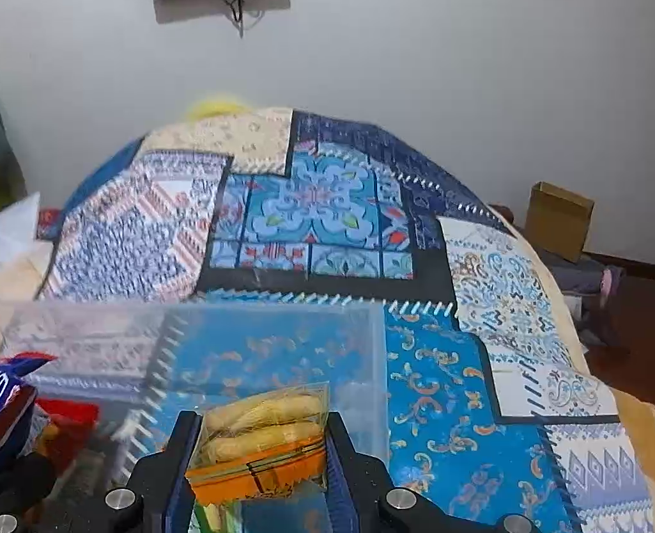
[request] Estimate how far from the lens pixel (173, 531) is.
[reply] ~2.4 inches
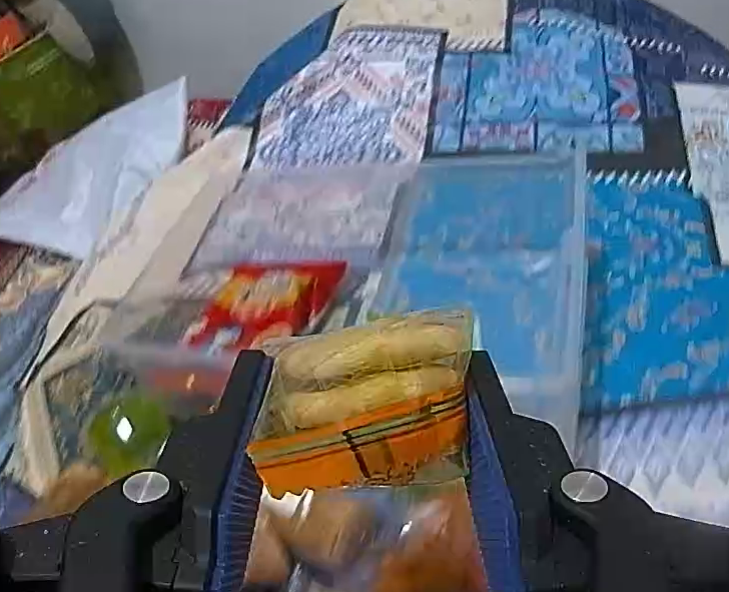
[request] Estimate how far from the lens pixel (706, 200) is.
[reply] ~15.5 inches
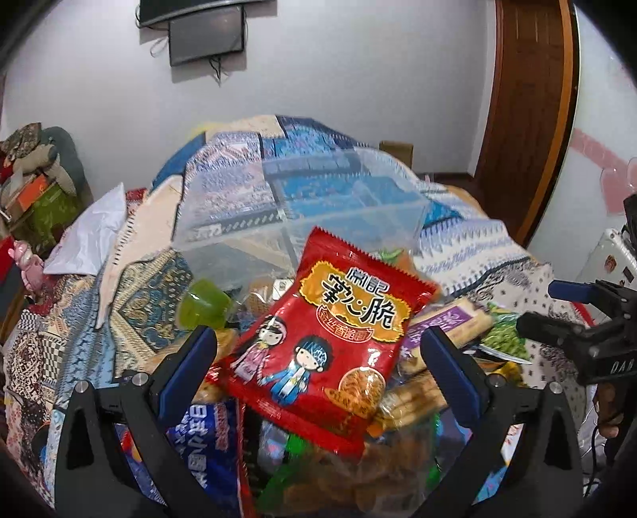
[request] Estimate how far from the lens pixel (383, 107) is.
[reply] ~53.1 inches
